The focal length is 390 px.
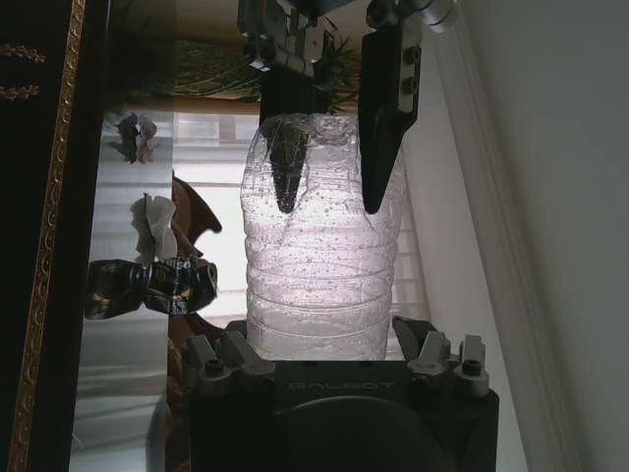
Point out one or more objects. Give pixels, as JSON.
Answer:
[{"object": "bottle", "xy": [316, 266]}]

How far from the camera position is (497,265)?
1977 mm

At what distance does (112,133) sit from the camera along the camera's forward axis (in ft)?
1.315

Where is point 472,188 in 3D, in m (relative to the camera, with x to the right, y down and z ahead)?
(0.890, -0.276, 2.108)

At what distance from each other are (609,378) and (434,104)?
1735 mm

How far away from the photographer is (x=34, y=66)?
0.372m

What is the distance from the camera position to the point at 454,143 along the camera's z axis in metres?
2.220

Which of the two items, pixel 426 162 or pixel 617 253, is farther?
pixel 426 162

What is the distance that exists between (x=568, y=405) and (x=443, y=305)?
35.18 inches

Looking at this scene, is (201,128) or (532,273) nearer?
(532,273)

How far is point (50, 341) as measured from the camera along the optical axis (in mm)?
303

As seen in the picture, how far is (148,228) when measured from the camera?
56.0cm

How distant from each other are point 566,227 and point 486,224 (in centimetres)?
38.6

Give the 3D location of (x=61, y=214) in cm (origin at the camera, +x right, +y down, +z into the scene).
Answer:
(-21.9, -2.1, 33.4)

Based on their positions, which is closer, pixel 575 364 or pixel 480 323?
pixel 575 364

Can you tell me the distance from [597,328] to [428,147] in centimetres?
147.0

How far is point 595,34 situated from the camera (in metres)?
1.561

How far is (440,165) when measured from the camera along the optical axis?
2.424 m
